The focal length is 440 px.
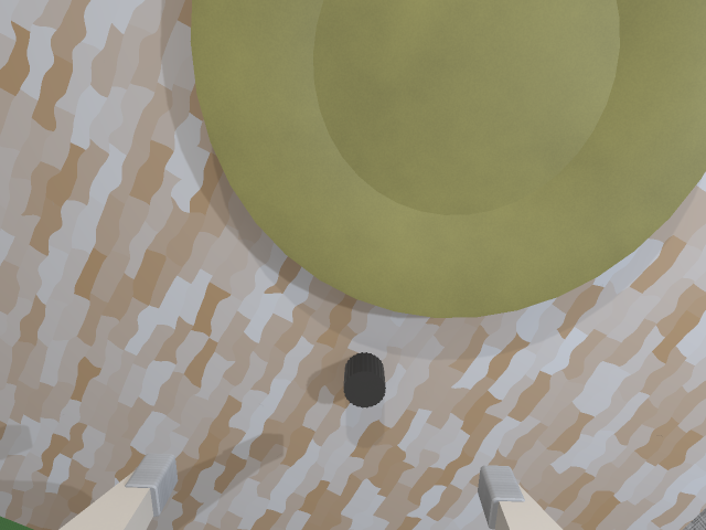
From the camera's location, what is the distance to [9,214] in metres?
0.215

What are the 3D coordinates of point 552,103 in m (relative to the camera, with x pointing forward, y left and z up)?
(0.191, -0.086, 0.070)

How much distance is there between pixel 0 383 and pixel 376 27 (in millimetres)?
269

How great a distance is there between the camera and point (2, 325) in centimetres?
23.3

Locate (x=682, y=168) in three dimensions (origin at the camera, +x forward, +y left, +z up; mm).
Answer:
(189, -141, 41)

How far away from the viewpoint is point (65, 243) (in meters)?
0.219

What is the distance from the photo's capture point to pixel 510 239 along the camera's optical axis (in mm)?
205

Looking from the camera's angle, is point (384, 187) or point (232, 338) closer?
point (384, 187)

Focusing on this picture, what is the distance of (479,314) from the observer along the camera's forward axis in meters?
0.211

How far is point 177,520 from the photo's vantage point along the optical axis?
0.897 feet

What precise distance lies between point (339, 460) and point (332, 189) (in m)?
0.159

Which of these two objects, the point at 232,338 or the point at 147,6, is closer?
the point at 147,6

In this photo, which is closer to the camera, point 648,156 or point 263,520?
point 648,156

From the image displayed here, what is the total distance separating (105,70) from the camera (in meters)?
0.194

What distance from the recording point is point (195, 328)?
0.232 meters

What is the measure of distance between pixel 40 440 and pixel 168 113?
20.3 cm

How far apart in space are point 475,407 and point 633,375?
0.278 feet
